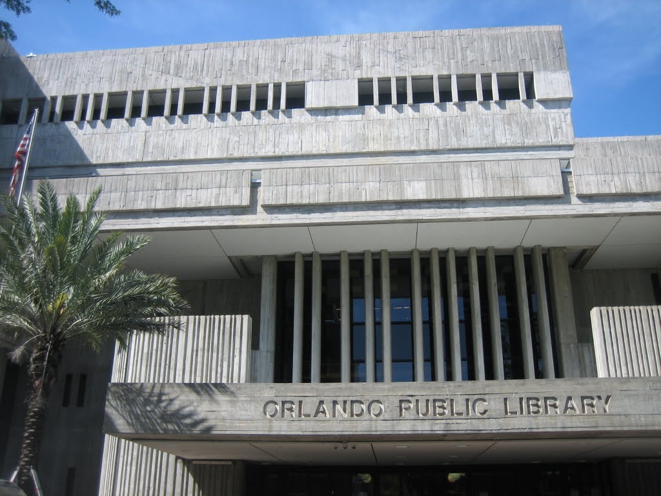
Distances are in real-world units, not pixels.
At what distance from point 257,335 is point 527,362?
8709mm

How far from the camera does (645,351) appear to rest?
15.6 meters

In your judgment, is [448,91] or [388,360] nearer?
[388,360]

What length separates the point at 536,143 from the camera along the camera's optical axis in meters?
21.5

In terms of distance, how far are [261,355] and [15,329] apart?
681cm

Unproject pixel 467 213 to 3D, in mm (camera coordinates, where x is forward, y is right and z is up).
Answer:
(18172, 3771, 954)

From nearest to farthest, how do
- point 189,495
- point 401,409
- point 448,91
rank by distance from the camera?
point 401,409, point 189,495, point 448,91

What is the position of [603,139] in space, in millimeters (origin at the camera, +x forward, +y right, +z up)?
(20766, 8609, 3433)

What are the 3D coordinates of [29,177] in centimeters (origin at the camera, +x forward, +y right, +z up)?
(2323, -1064, 247)

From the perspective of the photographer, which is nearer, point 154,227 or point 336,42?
point 154,227

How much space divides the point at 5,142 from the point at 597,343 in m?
20.7

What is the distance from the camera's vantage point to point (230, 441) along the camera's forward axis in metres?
14.7

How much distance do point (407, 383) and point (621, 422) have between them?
4.43 meters

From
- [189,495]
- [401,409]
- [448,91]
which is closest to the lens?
[401,409]

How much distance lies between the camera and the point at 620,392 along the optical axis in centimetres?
1380

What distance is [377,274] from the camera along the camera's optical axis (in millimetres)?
21516

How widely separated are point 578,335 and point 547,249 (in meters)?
3.17

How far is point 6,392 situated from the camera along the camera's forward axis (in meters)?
22.8

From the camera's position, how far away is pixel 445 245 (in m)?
20.2

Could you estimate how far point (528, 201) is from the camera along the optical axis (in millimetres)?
18141

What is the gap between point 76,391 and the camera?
74.8 ft

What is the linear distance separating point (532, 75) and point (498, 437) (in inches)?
535

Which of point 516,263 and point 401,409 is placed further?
point 516,263
